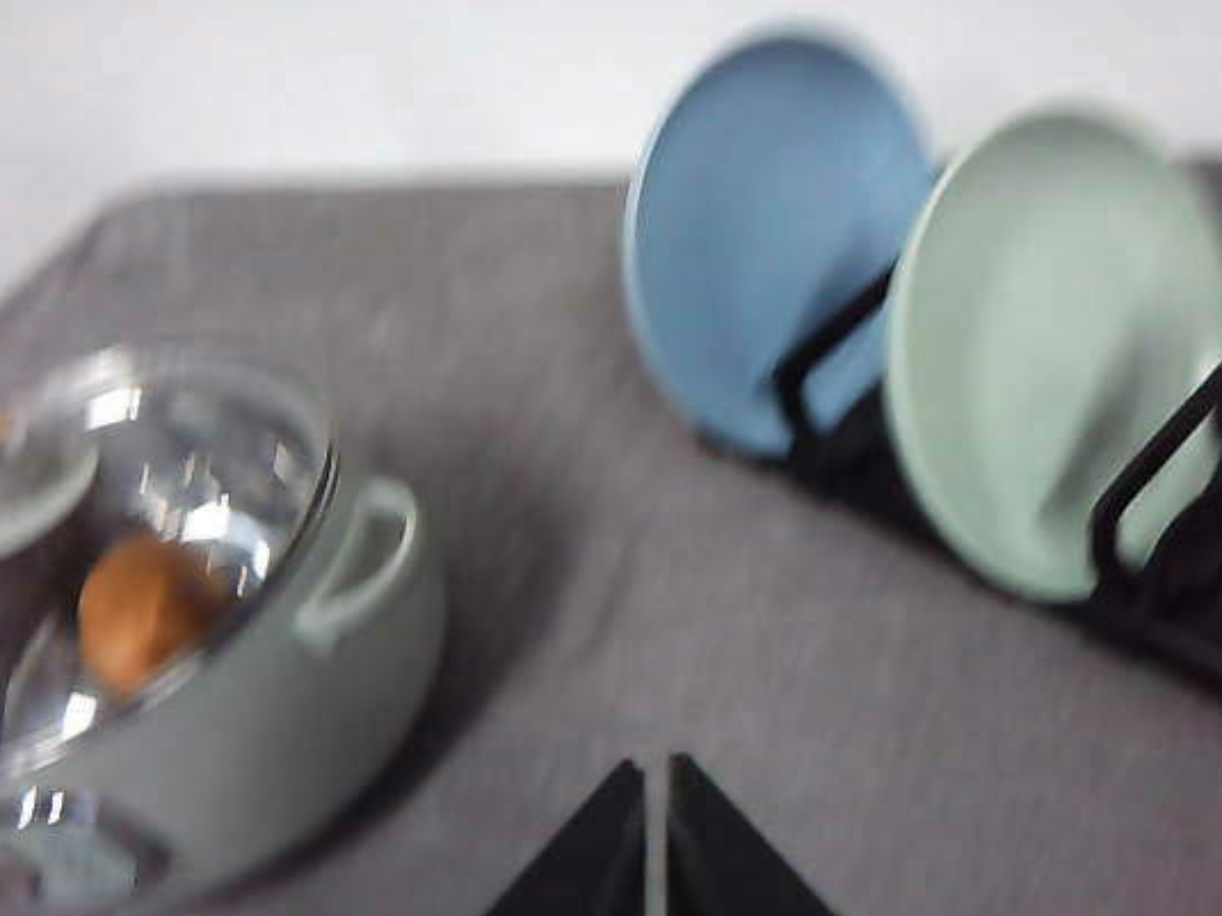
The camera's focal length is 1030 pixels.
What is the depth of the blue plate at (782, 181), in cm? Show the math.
True size ≈ 18.7 cm
Edges: (663, 391), (855, 56)
Apparent size = √((855 − 663)² + (391 − 56)²) = 386 px
Distance from the camera = focal length × true size / apparent size = 1030 × 18.7 / 386 = 49.9 cm
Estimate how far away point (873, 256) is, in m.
0.545
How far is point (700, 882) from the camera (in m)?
0.093
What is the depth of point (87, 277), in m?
0.913
